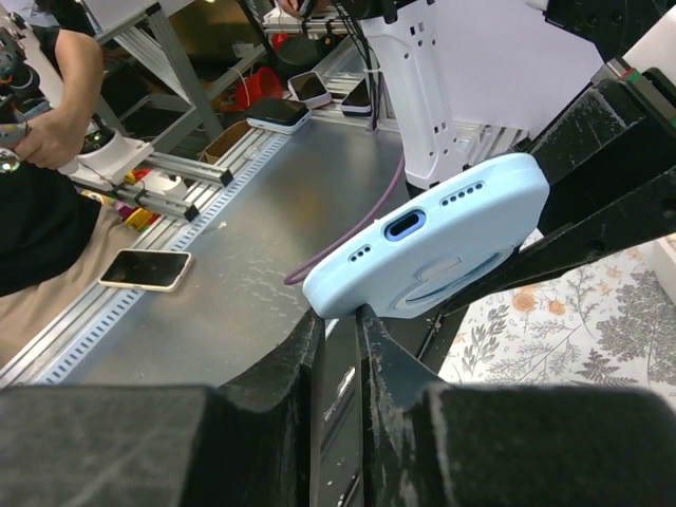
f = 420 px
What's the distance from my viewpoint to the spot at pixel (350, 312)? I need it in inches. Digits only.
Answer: 5.4
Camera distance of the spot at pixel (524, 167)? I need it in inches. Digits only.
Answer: 4.6
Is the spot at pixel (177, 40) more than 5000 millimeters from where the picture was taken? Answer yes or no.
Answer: No
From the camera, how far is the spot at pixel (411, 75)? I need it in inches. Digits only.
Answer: 16.4
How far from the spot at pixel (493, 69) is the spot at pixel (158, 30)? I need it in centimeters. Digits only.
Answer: 189.6
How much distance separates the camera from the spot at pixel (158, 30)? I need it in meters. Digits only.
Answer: 1.991
